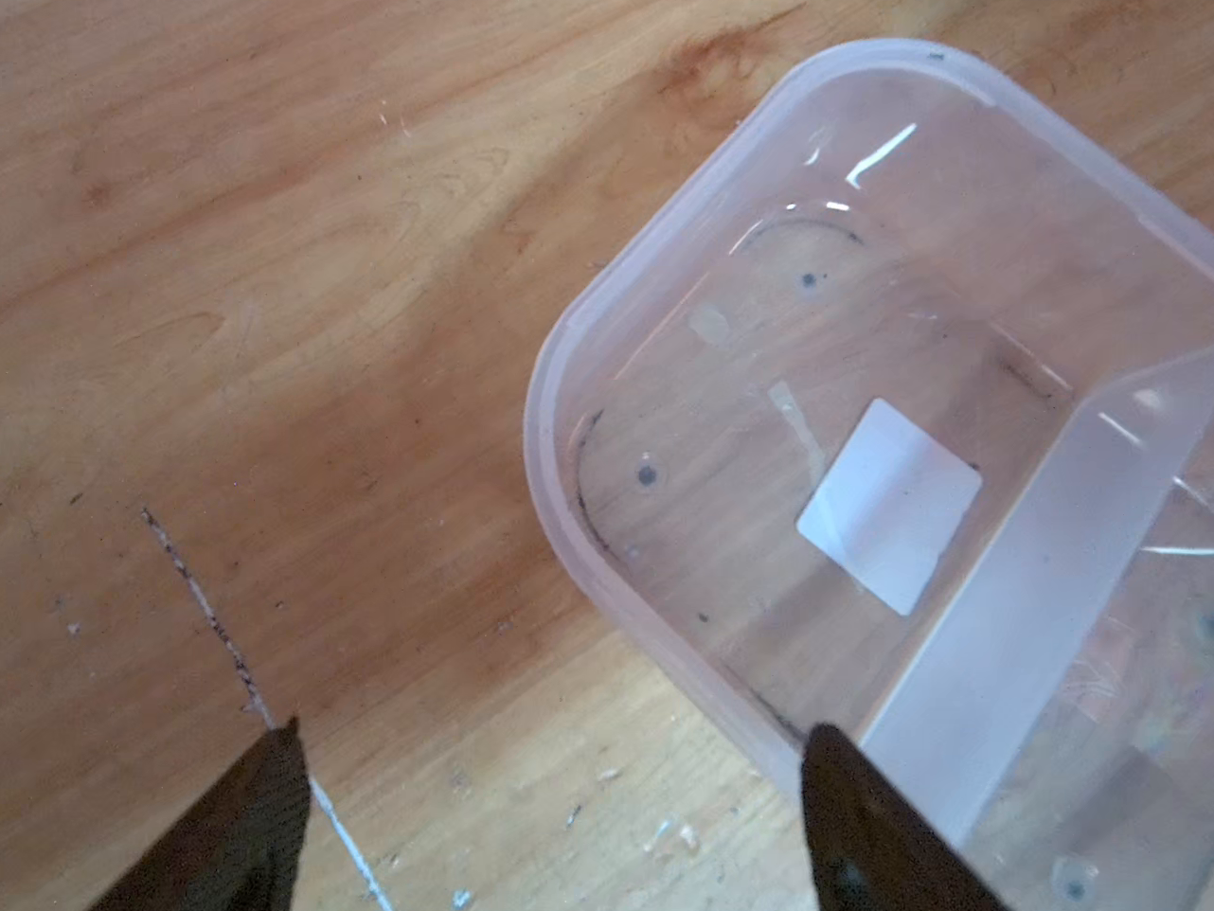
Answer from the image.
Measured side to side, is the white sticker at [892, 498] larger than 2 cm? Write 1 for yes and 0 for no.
1
